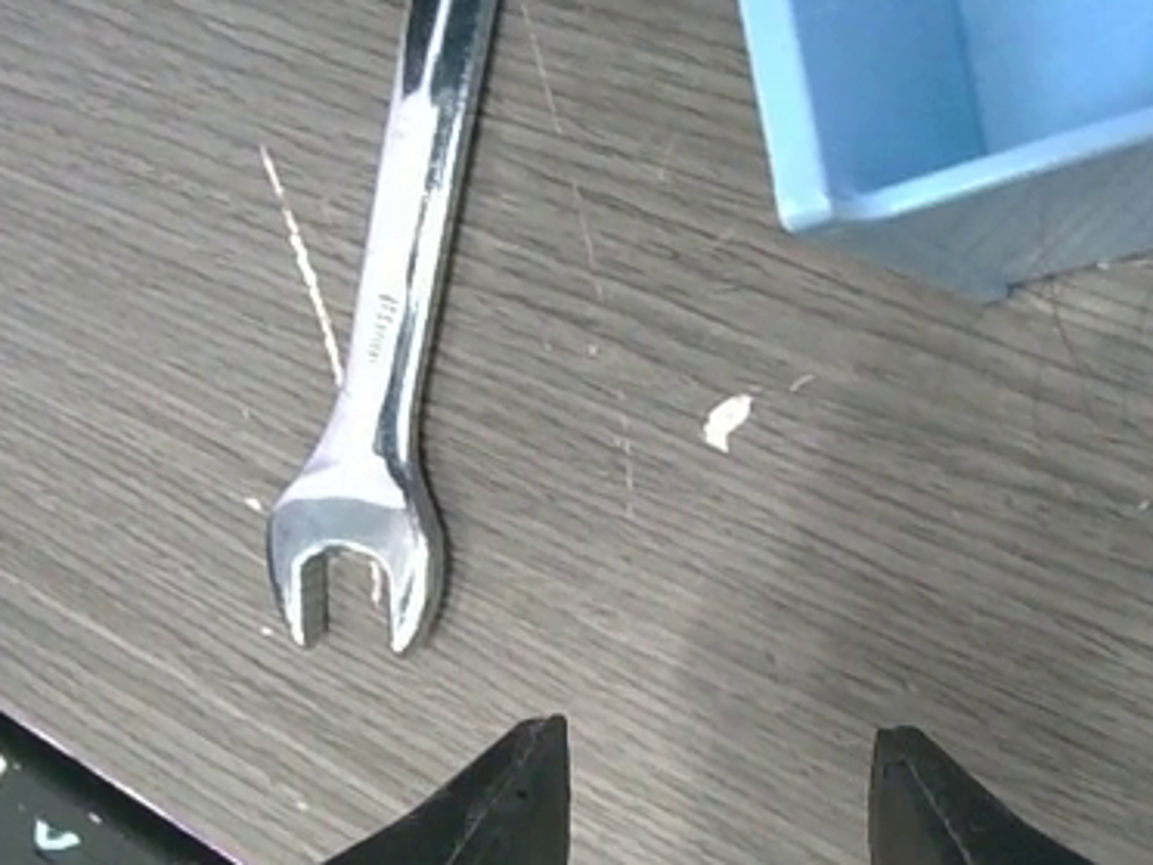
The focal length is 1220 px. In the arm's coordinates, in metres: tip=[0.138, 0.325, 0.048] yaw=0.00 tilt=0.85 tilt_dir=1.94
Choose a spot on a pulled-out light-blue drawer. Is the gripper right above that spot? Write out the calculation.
Pulled-out light-blue drawer: pixel (1036, 63)
Going straight down, the gripper lands at: (815, 701)
Offset right in the image ~ 0.033 m
Offset up in the image ~ 0.087 m
Image right, in the arm's axes = (cos(yaw), sin(yaw)) = (cos(0.00), sin(0.00)) = (1.000, 0.000)
Image up, in the arm's axes = (-sin(yaw), cos(yaw)) = (0.000, 1.000)
Move = offset right * image right + offset up * image up = 0.033 * (1.000, 0.000) + 0.087 * (0.000, 1.000) = (0.033, 0.087) m
Target = tip + move = (0.138, 0.325) + (0.033, 0.087) = (0.171, 0.412) m
Distance to move = sqrt(0.033**2 + 0.087**2) = 0.093 m
Lined up (within 0.02 m)? 0.093 >= 0.02, so no
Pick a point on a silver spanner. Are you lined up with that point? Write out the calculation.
Silver spanner: pixel (361, 497)
Going straight down, the gripper lands at: (815, 701)
Offset right in the image ~ -0.079 m
Offset up in the image ~ 0.030 m
Image right, in the arm's axes = (cos(yaw), sin(yaw)) = (cos(0.00), sin(0.00)) = (1.000, 0.000)
Image up, in the arm's axes = (-sin(yaw), cos(yaw)) = (0.000, 1.000)
Move = offset right * image right + offset up * image up = -0.079 * (1.000, 0.000) + 0.030 * (0.000, 1.000) = (-0.079, 0.030) m
Target = tip + move = (0.138, 0.325) + (-0.079, 0.030) = (0.059, 0.355) m
Distance to move = sqrt((-0.079)**2 + 0.030**2) = 0.085 m
Lined up (within 0.02 m)? 0.085 >= 0.02, so no
